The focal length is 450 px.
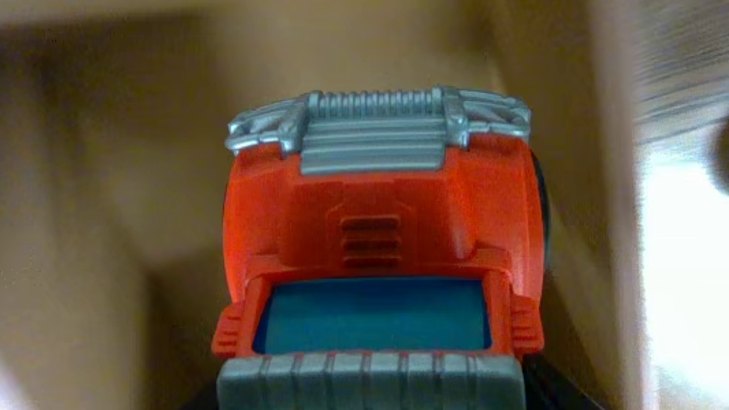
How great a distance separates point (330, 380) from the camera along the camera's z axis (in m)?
0.060

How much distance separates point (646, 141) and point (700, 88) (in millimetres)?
34

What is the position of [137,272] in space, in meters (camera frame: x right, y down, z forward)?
(-0.110, 0.033, 0.222)

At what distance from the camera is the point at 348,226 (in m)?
0.072

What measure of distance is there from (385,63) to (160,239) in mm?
137

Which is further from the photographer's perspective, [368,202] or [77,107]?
[77,107]

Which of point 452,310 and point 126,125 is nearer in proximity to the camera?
point 452,310

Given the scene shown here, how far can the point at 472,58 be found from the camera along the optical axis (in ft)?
0.642

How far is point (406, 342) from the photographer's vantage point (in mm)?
67

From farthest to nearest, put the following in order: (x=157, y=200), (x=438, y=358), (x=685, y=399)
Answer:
1. (x=685, y=399)
2. (x=157, y=200)
3. (x=438, y=358)

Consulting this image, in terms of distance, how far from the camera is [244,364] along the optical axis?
0.063 m

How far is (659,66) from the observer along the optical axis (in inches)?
7.70

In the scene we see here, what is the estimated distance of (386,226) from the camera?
72mm

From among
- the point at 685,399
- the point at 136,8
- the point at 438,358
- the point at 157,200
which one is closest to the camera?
the point at 438,358

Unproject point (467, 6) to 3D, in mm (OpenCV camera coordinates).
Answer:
(44, -86, 189)

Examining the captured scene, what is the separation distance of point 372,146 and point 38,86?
7.25 inches

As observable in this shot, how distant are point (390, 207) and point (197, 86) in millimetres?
159

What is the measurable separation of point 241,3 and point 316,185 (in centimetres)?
15.0

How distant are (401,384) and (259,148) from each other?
48 millimetres

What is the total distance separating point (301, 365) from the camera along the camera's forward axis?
6.1cm

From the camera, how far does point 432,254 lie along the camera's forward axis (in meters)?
0.072

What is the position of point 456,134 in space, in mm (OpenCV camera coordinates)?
(16, -12, 76)

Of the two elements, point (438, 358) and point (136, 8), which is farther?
point (136, 8)
